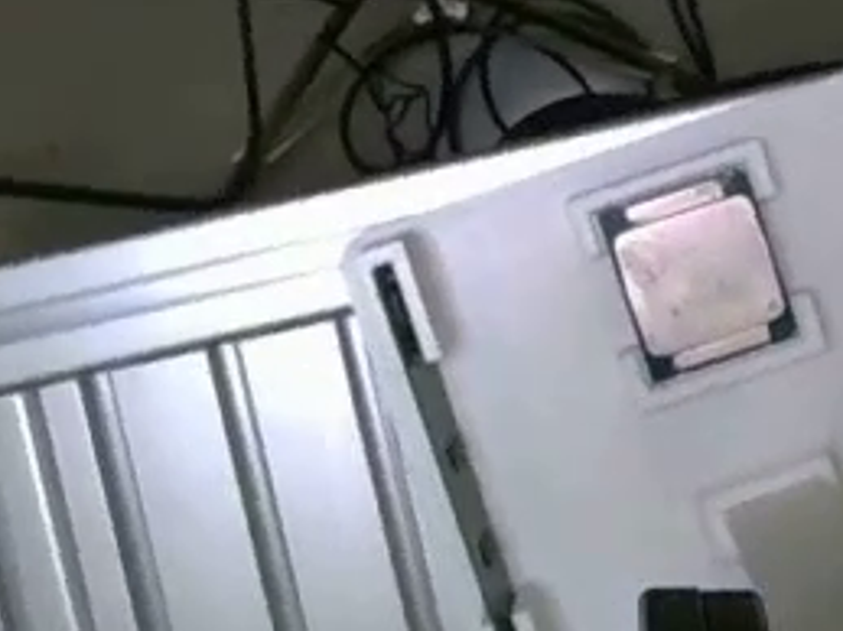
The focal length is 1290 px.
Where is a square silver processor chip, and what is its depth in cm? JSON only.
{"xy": [694, 265], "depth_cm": 36.6}
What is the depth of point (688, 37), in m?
1.243
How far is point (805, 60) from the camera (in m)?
1.246
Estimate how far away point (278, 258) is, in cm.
38.6
